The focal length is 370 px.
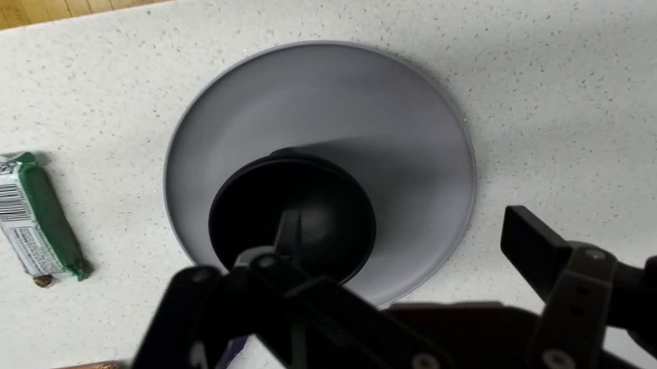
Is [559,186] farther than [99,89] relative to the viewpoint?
Yes

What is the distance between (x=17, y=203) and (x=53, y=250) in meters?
0.05

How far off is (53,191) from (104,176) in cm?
4.8

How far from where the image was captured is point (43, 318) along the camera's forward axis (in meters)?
0.38

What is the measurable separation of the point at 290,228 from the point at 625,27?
1.038ft

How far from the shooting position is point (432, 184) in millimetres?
335

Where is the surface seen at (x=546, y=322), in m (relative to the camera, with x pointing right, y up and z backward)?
(0.045, -0.030, -0.078)

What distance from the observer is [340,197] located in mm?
288

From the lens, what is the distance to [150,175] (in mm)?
321

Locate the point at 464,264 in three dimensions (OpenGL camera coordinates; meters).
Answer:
(0.135, -0.086, -0.381)

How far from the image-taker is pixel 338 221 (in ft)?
0.99

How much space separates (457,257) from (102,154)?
33.7 cm

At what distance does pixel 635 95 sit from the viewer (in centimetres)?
31.4

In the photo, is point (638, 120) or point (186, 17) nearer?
point (186, 17)

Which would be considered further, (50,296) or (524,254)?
(50,296)

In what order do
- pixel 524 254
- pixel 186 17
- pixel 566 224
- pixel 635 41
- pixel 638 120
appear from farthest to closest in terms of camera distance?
pixel 566 224 > pixel 638 120 > pixel 635 41 > pixel 186 17 > pixel 524 254

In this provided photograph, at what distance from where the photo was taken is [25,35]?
0.27 metres

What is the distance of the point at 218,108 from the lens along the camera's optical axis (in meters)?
0.29

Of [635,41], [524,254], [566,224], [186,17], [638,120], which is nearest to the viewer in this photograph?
[524,254]

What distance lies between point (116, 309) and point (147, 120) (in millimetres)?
209

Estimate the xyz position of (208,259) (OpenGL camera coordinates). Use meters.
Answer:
(-0.114, -0.073, -0.347)

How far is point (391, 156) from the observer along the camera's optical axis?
0.32 metres

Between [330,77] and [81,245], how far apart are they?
274 mm
